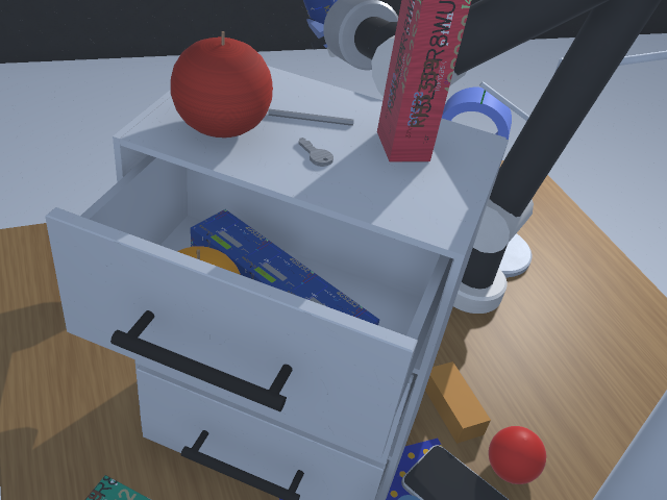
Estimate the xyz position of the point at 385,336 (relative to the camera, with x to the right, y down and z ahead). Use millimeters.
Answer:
(33, 56, 459)

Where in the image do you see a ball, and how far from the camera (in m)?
[517, 455], 0.813 m

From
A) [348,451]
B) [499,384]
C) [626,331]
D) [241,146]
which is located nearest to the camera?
[241,146]

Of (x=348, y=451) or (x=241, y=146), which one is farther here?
(x=348, y=451)

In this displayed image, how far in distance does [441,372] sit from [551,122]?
342 mm

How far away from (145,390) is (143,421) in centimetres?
6.2

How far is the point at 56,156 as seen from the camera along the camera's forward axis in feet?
8.939

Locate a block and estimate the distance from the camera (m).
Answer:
(456,403), 0.891 m

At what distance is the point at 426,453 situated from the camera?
860 millimetres

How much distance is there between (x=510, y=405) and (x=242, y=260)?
486 millimetres

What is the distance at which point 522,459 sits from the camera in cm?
81.1

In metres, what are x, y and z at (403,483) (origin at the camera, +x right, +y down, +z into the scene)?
(0.082, 0.272, 0.827)

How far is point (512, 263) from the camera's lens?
113.6 cm

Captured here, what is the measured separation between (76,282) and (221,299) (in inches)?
5.09

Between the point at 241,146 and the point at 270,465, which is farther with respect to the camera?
the point at 270,465

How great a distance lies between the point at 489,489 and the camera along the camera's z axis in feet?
2.735

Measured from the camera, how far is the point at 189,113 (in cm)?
55.3

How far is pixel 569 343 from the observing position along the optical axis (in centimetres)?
103.8

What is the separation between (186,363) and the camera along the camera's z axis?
0.496m
